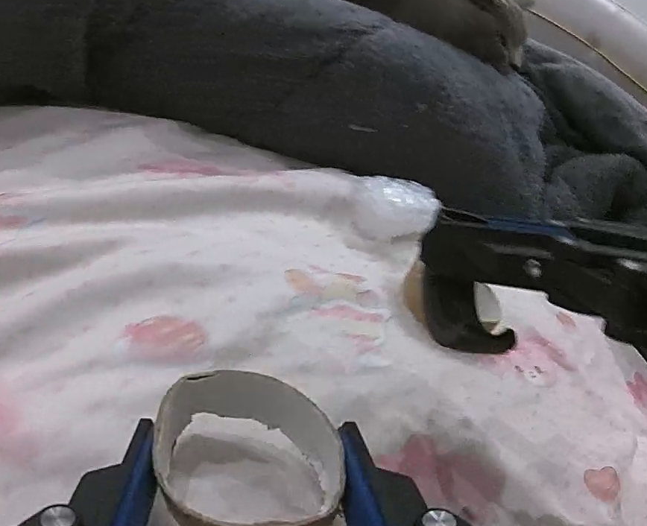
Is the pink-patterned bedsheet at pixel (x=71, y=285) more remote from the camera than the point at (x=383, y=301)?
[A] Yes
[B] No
B
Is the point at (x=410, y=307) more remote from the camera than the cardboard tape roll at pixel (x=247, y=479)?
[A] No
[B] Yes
B
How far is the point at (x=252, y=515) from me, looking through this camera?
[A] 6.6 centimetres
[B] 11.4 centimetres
B
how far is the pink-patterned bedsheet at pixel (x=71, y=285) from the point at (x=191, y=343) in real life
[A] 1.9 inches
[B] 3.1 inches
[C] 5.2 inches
A
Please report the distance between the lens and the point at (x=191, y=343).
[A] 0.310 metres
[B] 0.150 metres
B
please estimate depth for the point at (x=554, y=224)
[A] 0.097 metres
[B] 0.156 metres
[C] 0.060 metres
B
